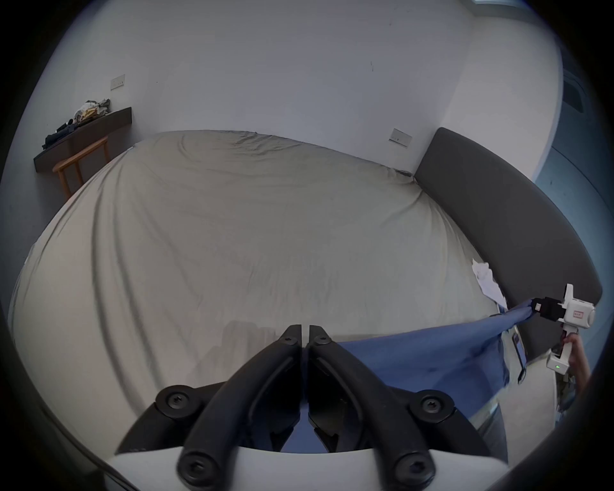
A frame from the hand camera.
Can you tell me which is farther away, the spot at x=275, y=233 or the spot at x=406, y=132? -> the spot at x=406, y=132
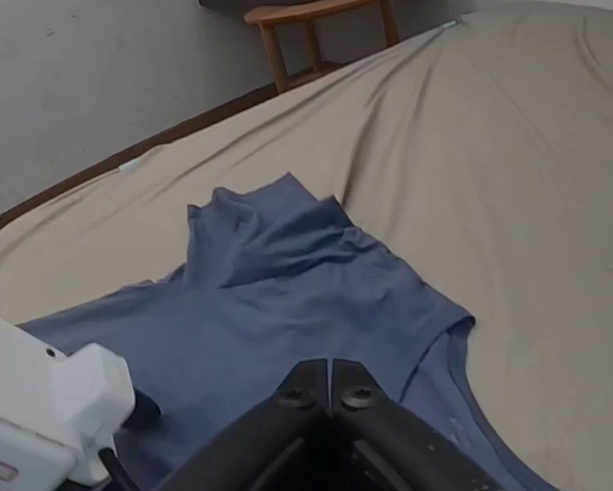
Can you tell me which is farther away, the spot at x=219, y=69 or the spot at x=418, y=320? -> the spot at x=219, y=69
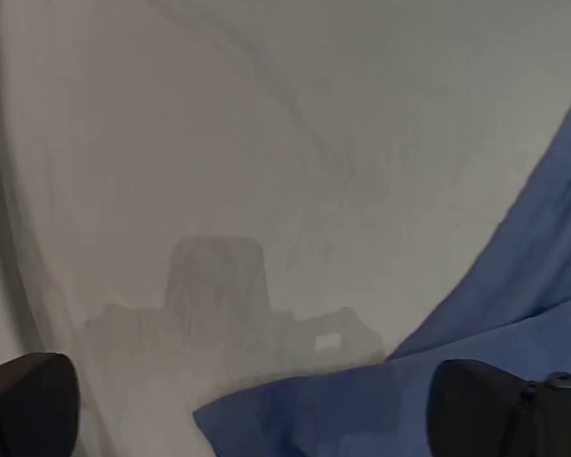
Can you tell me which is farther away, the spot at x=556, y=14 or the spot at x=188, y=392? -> the spot at x=556, y=14
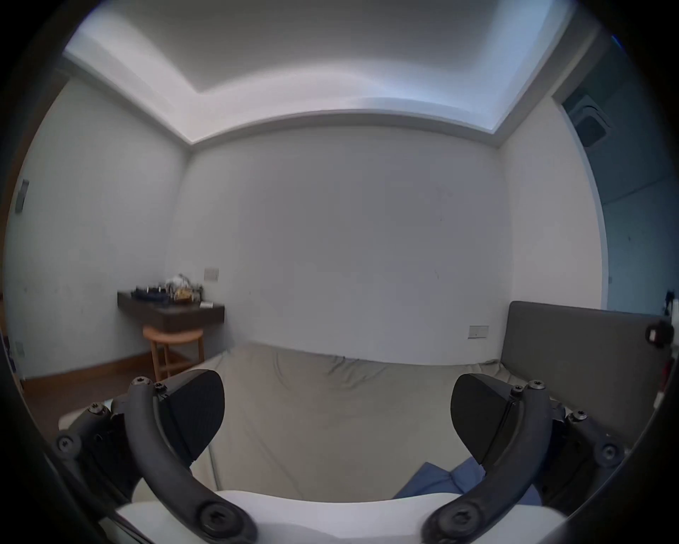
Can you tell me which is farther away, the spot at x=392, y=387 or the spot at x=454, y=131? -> the spot at x=454, y=131
